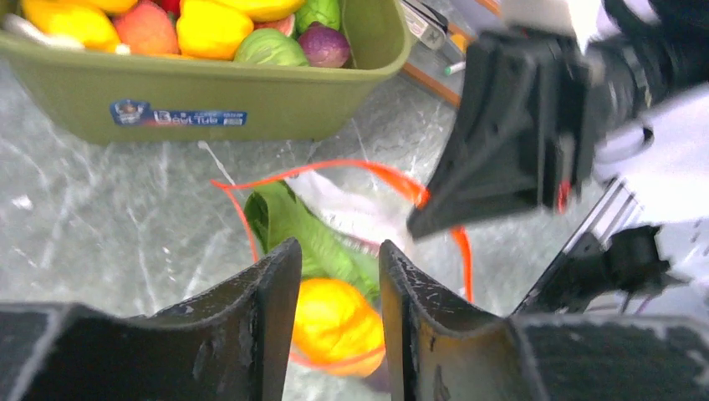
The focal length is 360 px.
What's the left-right separation from the fingertips to the food near column 323, row 42? Answer in metres.
Just about 0.034 m left.

How far does the hand need to go straight ahead to be even with the food near column 323, row 42? Answer in metres.
Estimated 0.355 m.

